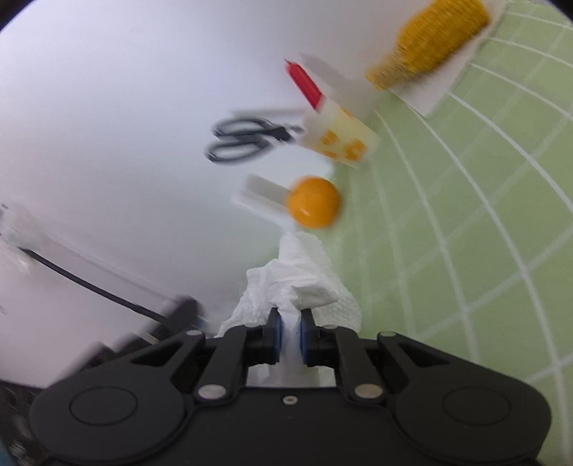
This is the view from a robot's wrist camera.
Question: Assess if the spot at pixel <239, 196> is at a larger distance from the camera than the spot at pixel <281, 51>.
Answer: yep

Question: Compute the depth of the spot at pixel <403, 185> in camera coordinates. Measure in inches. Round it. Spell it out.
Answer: eight inches

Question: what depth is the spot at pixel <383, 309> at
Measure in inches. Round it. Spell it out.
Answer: seven inches

